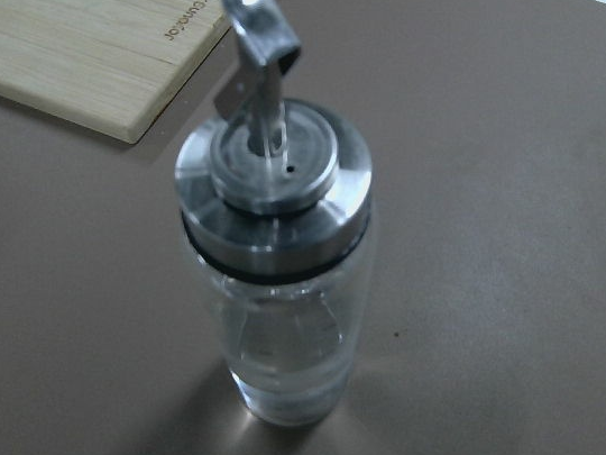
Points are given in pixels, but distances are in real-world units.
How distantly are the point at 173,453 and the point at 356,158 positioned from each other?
0.19m

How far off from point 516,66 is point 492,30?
0.04 meters

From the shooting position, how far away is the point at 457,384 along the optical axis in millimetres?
266

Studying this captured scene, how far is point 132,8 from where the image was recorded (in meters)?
0.40

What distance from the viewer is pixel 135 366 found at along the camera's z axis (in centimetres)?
27.5

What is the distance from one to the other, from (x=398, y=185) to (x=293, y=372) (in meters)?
0.17

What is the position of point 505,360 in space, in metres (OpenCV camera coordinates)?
(0.107, 0.070, 0.272)

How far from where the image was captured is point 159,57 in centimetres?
37.1

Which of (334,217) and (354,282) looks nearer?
(334,217)

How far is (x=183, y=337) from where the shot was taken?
0.925 ft

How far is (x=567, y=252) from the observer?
0.30 meters

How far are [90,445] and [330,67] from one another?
0.29m

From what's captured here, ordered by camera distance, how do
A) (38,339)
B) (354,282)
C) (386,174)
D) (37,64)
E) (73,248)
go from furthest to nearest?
(37,64) > (386,174) > (73,248) > (38,339) > (354,282)

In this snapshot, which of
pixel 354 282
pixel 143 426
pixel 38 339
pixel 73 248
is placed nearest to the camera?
pixel 354 282

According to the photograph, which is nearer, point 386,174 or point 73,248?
point 73,248

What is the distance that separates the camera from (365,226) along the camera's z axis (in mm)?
141

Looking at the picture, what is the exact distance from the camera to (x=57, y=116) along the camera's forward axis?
362 mm

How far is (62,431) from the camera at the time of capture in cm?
25.9

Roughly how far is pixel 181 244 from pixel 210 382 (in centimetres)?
8.6

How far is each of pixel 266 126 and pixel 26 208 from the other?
10.42 inches

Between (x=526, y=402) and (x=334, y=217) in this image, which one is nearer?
(x=334, y=217)

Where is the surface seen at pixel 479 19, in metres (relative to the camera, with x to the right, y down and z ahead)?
(0.142, -0.167, 0.413)

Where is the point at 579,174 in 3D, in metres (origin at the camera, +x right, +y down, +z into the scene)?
(0.180, -0.034, 0.332)
